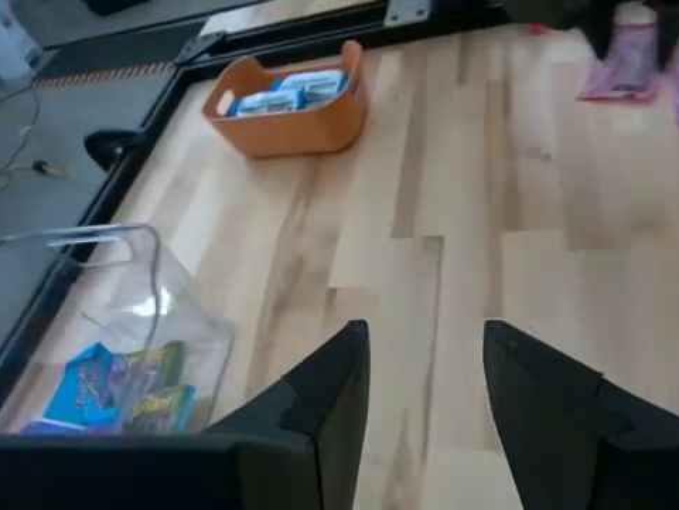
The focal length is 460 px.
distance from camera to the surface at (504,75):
0.43 m.
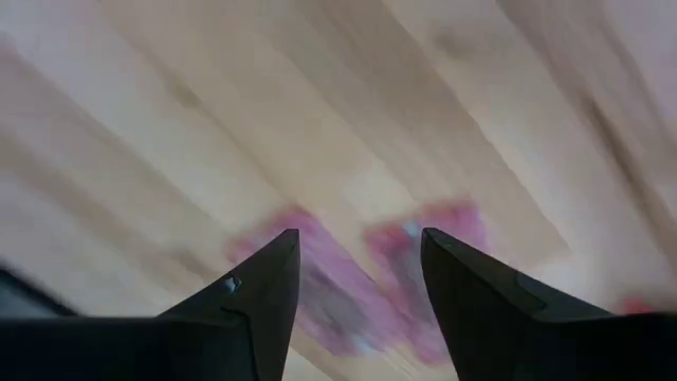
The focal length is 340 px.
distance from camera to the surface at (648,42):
0.13 m.
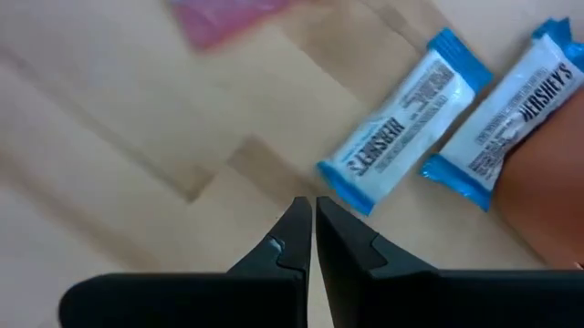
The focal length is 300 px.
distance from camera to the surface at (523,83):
0.13 m.
